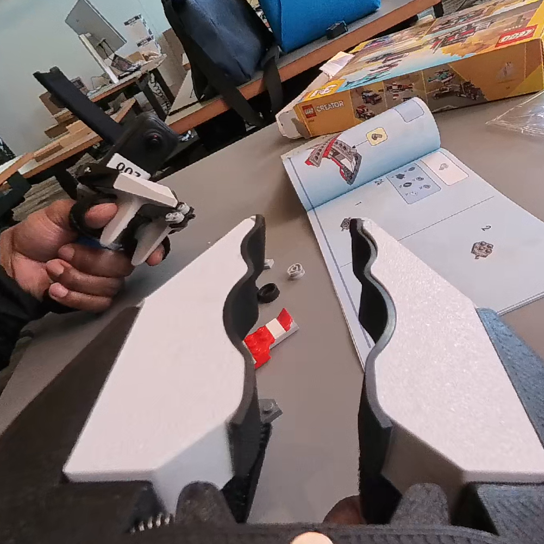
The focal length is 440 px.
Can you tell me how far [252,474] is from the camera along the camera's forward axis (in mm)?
201

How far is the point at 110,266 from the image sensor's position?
0.382 meters

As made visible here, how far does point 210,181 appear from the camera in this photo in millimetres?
581

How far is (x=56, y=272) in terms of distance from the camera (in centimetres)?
37.1

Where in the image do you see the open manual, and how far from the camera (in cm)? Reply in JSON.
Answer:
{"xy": [441, 235], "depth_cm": 27.3}

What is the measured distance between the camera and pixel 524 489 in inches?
2.36

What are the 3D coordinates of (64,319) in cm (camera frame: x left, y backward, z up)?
(19.6, -44.3, -4.5)

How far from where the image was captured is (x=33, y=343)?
0.434m

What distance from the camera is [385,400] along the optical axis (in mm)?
73

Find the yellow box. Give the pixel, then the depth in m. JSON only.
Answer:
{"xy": [458, 72], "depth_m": 0.386}

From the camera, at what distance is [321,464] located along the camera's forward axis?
0.194m

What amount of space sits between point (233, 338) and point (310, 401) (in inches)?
5.79

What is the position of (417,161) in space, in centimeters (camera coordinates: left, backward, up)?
(-12.3, -35.4, 9.2)

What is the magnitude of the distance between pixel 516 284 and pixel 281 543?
8.12 inches
